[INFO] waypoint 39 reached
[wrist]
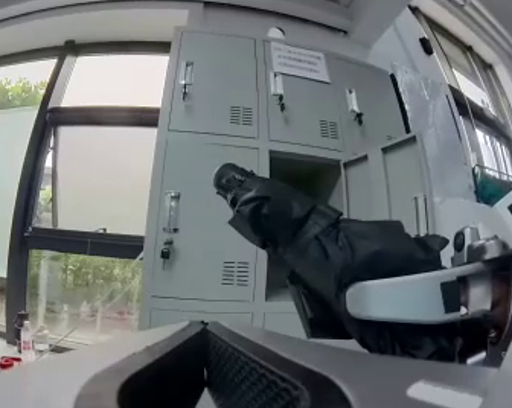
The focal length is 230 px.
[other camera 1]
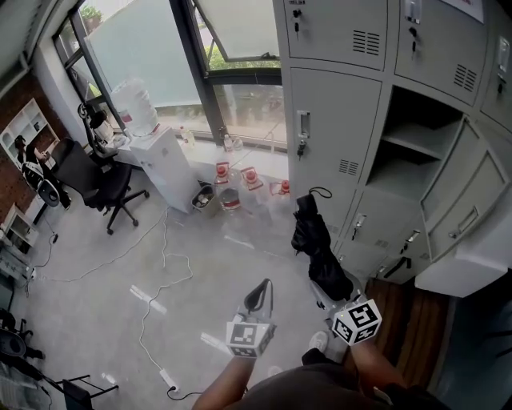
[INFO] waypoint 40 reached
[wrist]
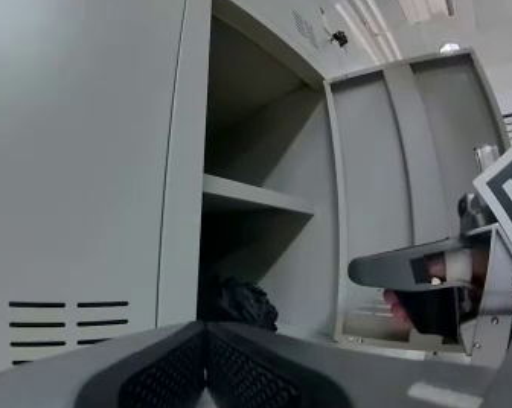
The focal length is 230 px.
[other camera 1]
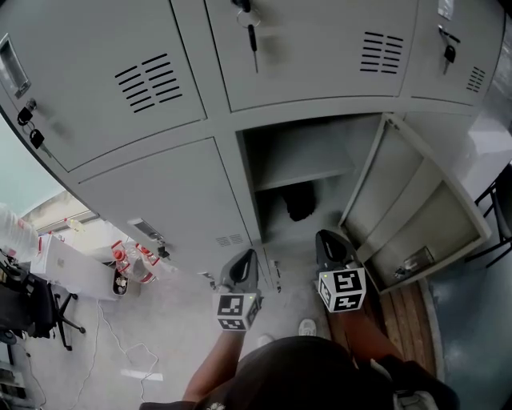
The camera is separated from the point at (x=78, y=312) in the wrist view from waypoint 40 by 9.5 centimetres.
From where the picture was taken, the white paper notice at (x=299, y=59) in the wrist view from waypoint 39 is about 79.4 centimetres away.
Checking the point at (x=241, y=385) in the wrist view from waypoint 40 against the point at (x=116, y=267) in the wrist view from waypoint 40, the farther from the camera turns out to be the point at (x=116, y=267) in the wrist view from waypoint 40.
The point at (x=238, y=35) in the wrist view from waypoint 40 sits 28.1 centimetres from the camera.
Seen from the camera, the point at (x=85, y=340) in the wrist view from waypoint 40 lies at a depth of 9.5 centimetres.
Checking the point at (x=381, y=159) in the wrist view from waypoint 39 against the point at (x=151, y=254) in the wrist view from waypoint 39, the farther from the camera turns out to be the point at (x=381, y=159) in the wrist view from waypoint 39.
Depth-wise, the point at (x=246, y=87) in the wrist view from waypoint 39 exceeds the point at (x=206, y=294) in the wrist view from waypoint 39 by 16.1 centimetres.
